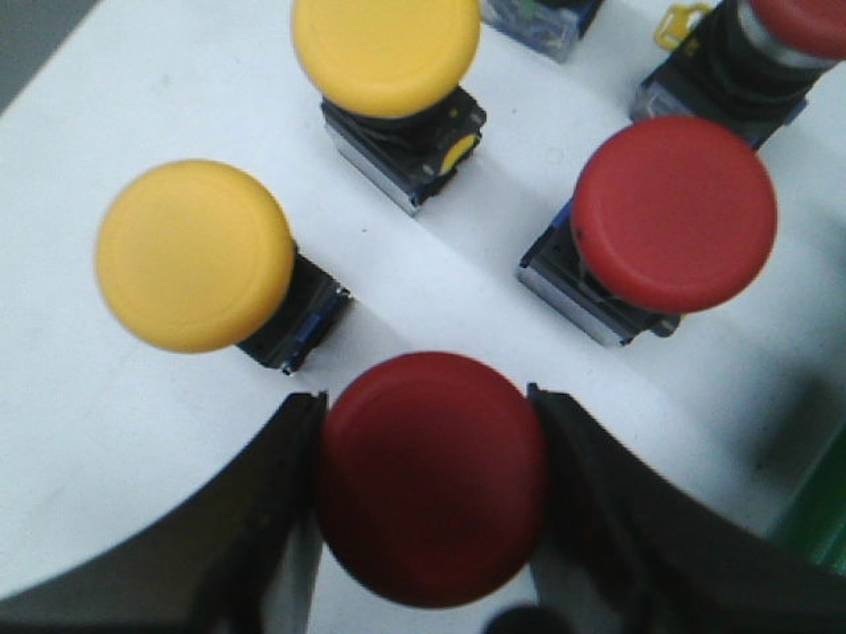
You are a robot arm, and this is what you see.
Q1. If the image is rotated 180 degrees, which side of the red button @ <430, 481> does the yellow round-capped button @ <194, 243> end up on: left or right?
A1. right

Q2. If the red button @ <430, 481> were moved slightly rightward in the frame, would it get farther from the yellow round-capped button @ <194, 243> in the image?
A2. yes

Q3. If the image were displayed upside down on a monitor, which of the red button @ <430, 481> or the yellow round-capped button @ <194, 243> would a viewer see further down the screen?
A3. the yellow round-capped button

